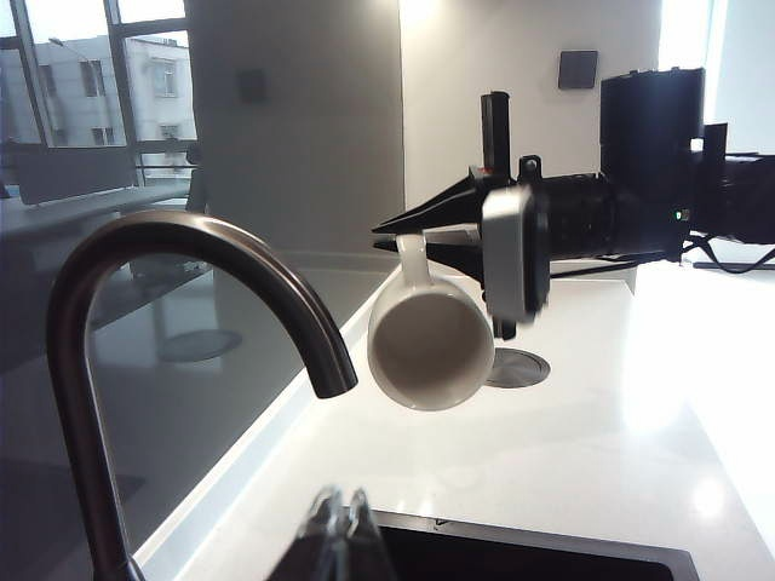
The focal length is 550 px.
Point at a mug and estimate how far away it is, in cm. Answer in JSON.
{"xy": [431, 350], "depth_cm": 40.6}
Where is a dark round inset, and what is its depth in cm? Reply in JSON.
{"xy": [197, 345], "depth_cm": 64.2}
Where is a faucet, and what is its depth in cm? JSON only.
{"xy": [200, 236], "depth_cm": 28.8}
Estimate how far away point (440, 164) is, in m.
1.526
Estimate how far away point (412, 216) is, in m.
0.391
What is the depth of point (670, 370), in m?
0.980
